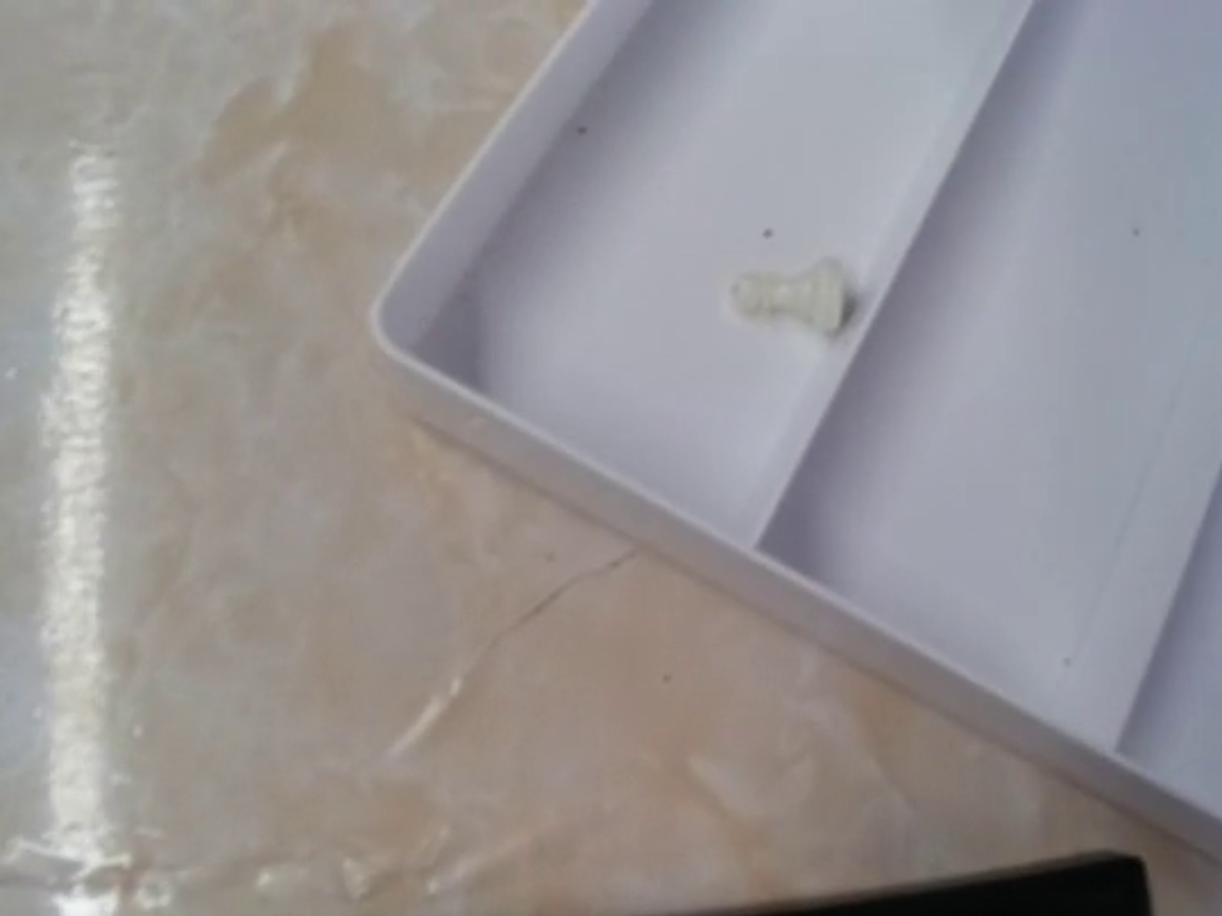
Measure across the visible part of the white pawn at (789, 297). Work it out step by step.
Real size ≈ 2.7 cm
Opposite edges: (731, 297), (849, 297)
Size in pixels = 849 - 731 = 118 px
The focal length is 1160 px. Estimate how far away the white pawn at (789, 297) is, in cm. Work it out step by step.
Depth = focal length · real size / size in pixels = 1160 · 2.7 / 118 = 26.5 cm
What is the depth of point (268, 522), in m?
0.228
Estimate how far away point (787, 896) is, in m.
0.231
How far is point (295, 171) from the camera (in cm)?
24.3
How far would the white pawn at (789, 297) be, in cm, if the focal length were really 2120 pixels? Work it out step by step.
Depth = focal length · real size / size in pixels = 2120 · 2.7 / 118 = 48.5 cm
